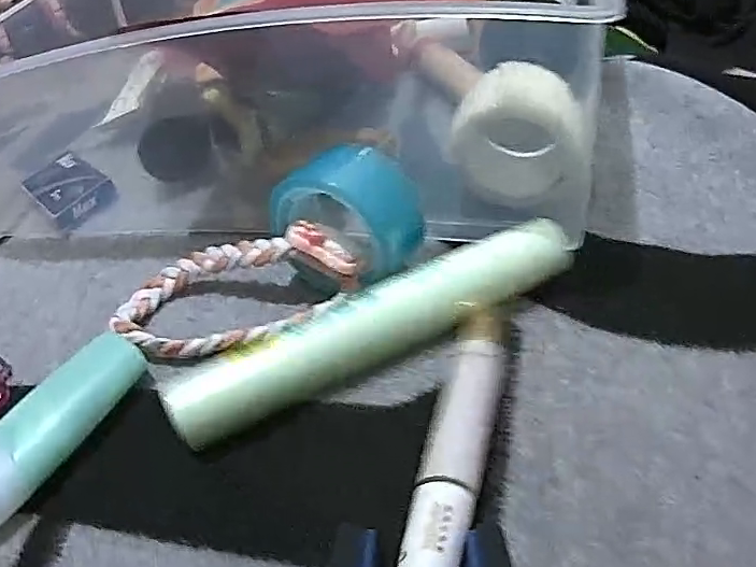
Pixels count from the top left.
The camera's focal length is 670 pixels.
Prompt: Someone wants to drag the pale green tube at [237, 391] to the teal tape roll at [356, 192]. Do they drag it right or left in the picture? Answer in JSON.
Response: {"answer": "right"}

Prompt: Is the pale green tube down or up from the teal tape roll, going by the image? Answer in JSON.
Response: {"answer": "down"}

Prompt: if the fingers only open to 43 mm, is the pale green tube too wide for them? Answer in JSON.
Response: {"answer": false}

